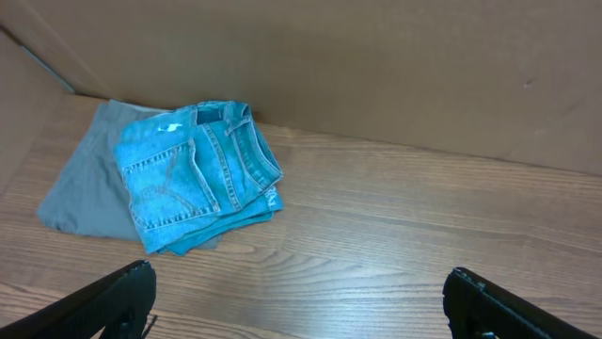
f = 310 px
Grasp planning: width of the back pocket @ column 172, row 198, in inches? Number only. 4.8
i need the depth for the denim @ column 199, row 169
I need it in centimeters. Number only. 49.1
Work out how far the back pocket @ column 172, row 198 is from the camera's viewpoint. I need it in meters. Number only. 0.480
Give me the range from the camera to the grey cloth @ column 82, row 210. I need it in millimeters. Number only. 507
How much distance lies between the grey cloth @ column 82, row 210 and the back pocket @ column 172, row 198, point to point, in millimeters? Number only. 169
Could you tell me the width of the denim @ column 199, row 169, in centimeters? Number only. 23.4
